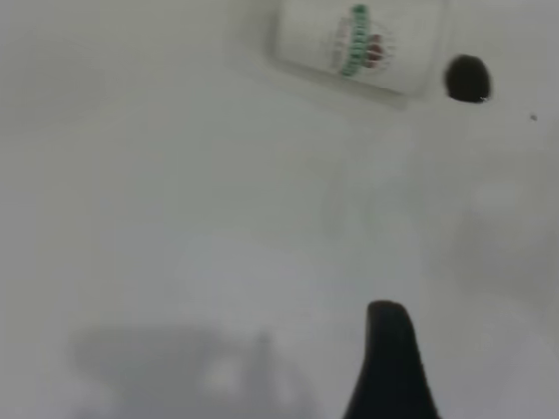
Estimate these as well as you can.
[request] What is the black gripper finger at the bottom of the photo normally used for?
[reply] It is normally used for grasping and holding objects.
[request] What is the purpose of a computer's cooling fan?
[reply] A cooling fan moves air through a computer to prevent its components from overheating.
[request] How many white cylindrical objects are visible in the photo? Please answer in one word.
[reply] One
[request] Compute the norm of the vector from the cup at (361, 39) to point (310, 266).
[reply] about 175 millimeters
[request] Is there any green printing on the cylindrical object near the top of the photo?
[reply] Yes, there is green printing on the cylindrical object.
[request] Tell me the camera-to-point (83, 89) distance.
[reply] about 476 millimeters
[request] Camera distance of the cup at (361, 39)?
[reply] about 443 millimeters
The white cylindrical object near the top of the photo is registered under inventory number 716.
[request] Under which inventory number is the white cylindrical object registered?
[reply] Inventory number 716
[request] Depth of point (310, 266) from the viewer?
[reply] about 476 millimeters
